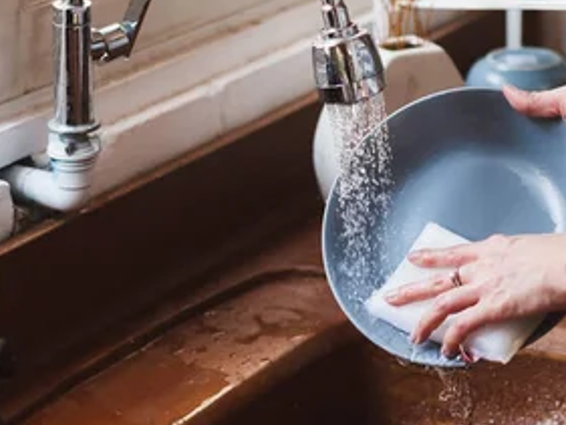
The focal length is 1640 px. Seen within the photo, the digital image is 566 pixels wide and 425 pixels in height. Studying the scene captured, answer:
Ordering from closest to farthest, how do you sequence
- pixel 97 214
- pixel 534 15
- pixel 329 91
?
pixel 329 91 → pixel 97 214 → pixel 534 15

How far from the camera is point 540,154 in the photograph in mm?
1482

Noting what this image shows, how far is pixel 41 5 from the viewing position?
5.20 feet

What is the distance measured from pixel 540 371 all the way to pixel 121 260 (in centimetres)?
44

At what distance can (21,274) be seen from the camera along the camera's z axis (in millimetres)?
1505

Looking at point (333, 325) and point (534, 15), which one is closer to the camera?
point (333, 325)

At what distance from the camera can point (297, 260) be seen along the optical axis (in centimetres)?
177

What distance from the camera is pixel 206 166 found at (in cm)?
175

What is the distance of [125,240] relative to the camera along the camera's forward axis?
1643mm

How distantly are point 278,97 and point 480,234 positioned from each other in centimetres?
45

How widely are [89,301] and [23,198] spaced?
0.45 ft

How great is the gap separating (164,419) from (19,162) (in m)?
0.29

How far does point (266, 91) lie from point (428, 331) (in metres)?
0.65

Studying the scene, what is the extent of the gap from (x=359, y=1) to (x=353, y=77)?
78 centimetres

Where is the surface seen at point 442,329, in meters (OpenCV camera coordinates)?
(0.13, 0.09, 1.31)

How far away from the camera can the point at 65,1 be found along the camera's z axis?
144 centimetres

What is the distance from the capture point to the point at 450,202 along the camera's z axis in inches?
59.5

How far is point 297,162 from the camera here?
74.7 inches

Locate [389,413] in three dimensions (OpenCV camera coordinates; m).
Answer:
(0.11, 0.21, 1.70)

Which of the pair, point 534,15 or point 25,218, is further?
point 534,15

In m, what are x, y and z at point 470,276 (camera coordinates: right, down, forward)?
(0.14, 0.05, 1.24)

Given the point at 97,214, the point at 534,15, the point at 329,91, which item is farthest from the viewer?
the point at 534,15
